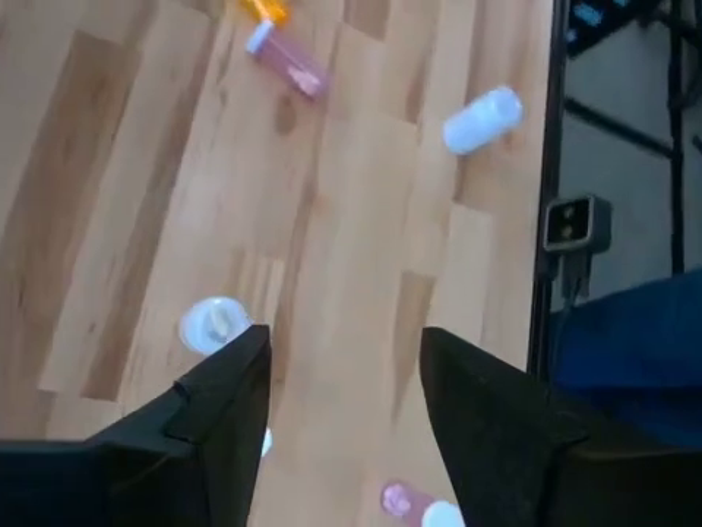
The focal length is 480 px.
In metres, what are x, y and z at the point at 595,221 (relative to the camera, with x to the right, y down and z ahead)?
(0.198, -0.034, 0.402)

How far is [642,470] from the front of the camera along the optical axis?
47 millimetres

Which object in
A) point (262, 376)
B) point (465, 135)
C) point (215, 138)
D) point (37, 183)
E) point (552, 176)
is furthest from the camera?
point (552, 176)

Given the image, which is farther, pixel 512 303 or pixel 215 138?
pixel 512 303

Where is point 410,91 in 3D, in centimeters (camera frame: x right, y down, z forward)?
(4.9, -14.6, 41.0)

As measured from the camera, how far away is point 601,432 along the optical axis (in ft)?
0.21

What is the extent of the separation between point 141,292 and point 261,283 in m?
0.08

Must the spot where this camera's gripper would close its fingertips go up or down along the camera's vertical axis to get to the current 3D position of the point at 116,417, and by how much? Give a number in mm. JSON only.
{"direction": "down", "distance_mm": 72}

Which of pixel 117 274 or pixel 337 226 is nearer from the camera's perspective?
pixel 117 274

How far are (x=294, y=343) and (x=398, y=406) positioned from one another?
94 mm

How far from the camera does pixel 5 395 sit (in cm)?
24.7

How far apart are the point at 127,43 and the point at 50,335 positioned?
7.90 inches

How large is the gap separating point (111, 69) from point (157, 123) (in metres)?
0.05

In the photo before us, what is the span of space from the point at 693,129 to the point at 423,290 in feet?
7.03

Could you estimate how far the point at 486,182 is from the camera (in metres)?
0.43

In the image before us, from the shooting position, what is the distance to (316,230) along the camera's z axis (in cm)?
34.9

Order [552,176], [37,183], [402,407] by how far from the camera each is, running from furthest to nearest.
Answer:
1. [552,176]
2. [402,407]
3. [37,183]

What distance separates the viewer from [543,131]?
18.58 inches

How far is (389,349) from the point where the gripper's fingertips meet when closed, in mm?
254

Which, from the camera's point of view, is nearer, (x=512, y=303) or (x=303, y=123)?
(x=303, y=123)

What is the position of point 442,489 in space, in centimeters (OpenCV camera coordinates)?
(6.8, 17.0, 35.9)

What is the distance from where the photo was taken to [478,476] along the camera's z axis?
0.261 feet

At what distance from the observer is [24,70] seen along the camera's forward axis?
0.28m

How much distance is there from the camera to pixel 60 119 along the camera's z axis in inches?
11.18

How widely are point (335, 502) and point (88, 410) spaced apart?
172mm

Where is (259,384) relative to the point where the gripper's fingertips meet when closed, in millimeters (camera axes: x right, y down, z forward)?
(-18, 2, -23)

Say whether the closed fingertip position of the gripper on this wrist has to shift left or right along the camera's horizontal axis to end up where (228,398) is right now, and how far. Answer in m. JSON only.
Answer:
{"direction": "left", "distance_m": 0.019}
